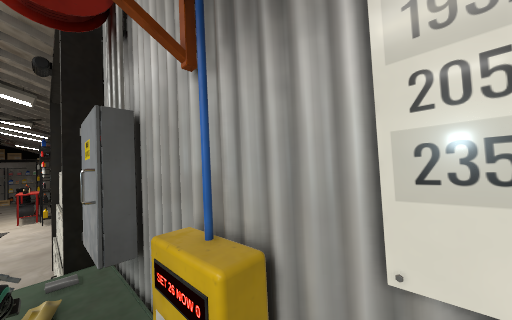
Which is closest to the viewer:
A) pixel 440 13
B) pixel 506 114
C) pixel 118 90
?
pixel 506 114

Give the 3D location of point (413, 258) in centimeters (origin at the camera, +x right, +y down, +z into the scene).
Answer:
(16.6, 10.4, 21.1)

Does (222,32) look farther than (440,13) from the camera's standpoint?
Yes

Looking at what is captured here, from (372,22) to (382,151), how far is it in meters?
0.152

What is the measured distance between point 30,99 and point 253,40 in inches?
205.41

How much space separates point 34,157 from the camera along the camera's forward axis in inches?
521.98

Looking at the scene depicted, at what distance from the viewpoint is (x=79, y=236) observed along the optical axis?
1205 millimetres

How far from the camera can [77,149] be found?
4.011ft

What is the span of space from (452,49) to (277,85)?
0.718 ft

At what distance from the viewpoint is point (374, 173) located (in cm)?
24.9

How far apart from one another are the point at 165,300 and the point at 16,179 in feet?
61.078

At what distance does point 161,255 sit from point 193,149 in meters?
0.258

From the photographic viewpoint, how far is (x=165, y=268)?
380 mm

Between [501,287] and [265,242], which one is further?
[265,242]

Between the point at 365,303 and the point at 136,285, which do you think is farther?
the point at 136,285

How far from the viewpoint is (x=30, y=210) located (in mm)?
6436

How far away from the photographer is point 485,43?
176 mm

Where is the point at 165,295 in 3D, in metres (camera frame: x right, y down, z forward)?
(-0.171, 0.256, 0.380)

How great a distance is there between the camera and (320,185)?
29.6 centimetres

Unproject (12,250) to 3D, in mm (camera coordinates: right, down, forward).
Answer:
(-4936, 1835, 4075)

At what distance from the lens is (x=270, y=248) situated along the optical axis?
368 mm

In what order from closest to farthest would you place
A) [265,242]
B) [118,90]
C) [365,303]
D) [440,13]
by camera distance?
[440,13] < [365,303] < [265,242] < [118,90]

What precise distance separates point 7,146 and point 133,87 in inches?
725.73
